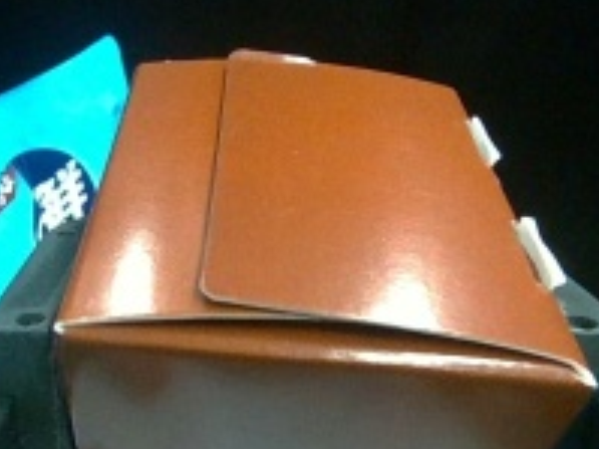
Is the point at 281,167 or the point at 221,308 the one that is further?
the point at 281,167

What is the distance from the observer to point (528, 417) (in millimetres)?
73

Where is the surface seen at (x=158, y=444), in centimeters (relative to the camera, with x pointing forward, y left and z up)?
(7.3, 1.6, -2.5)

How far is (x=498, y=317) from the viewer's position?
74mm

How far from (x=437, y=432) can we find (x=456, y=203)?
0.031 meters

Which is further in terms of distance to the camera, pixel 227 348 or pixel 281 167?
pixel 281 167

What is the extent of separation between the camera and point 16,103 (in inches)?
8.86

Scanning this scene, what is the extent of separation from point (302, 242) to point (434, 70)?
1.047 metres

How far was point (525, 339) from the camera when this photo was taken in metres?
0.072

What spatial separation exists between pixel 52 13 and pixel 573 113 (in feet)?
2.859

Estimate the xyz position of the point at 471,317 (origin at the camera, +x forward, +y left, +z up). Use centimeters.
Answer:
(7.2, -1.8, -1.0)

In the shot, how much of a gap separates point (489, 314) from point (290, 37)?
1.035 meters

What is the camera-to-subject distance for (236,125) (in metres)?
0.096

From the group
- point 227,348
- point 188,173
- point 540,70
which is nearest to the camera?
point 227,348

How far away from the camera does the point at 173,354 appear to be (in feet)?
0.213

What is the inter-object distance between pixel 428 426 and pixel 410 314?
0.042 feet

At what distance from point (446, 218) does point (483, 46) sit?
1.029 metres

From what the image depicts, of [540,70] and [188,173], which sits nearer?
[188,173]

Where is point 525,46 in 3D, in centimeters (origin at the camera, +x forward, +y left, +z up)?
(104.1, -33.4, 26.6)

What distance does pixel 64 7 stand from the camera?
109.1 centimetres

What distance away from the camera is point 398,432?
73 mm

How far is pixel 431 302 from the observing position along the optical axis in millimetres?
73

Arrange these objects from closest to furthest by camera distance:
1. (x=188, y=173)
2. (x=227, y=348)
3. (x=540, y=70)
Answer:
(x=227, y=348) → (x=188, y=173) → (x=540, y=70)
